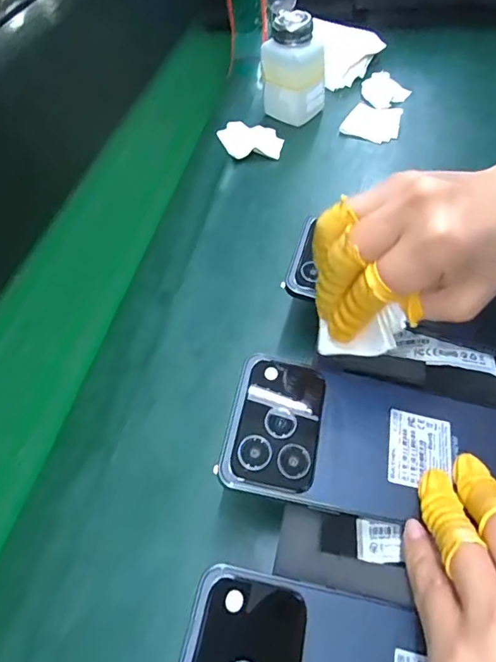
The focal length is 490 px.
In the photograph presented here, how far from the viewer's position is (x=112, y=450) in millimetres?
322

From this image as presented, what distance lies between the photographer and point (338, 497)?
256mm

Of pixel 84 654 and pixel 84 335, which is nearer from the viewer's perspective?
pixel 84 654

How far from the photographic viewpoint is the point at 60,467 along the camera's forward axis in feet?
1.04

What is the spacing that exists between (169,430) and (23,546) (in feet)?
0.31

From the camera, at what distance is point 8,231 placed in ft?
2.53

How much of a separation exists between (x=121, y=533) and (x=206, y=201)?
0.28 meters

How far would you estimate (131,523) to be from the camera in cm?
30.3

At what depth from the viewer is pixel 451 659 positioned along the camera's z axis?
0.18 metres

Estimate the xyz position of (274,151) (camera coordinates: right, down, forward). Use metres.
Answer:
(0.027, -0.182, 0.475)

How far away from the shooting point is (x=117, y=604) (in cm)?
28.4

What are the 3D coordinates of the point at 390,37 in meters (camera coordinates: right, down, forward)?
(0.180, -0.373, 0.566)

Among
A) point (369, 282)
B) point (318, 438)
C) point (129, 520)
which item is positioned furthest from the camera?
point (129, 520)

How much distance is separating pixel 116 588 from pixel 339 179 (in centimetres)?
36.6

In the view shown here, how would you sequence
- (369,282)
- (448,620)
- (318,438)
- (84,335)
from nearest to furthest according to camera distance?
1. (448,620)
2. (369,282)
3. (318,438)
4. (84,335)

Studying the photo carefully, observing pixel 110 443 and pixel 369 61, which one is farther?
pixel 369 61

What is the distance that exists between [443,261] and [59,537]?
0.823ft

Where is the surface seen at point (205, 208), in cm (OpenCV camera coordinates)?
(-3.8, -11.3, 44.3)

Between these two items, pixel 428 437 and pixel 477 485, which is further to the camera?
pixel 428 437

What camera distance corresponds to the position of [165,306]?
0.38 m

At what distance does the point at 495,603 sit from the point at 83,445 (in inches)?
9.36

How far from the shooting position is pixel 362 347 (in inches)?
10.46

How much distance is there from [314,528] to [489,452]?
4.22 inches
